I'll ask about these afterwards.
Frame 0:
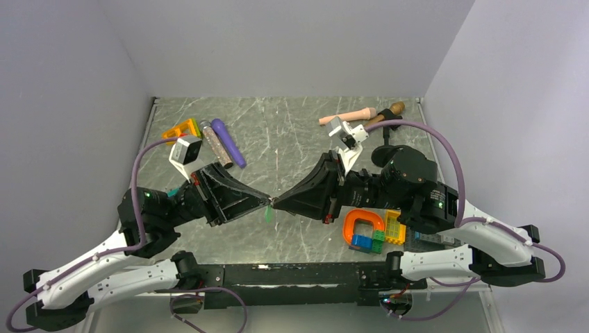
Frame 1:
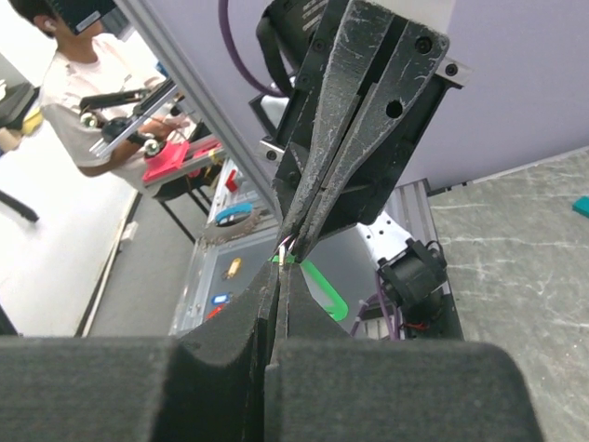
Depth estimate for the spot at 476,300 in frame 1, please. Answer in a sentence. The spot at 476,300 in frame 1 lies at roughly 61.7 centimeters from the camera.
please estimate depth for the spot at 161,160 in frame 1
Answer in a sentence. The distance between the lens and the spot at 161,160 in frame 1 is 139.7 centimeters.
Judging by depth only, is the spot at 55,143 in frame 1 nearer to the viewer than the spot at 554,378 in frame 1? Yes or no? no
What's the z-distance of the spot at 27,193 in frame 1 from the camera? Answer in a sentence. As far as I can tell, the spot at 27,193 in frame 1 is 242.6 centimeters from the camera.
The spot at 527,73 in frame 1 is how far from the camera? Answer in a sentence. From where the picture was taken, the spot at 527,73 in frame 1 is about 65.7 centimeters away.
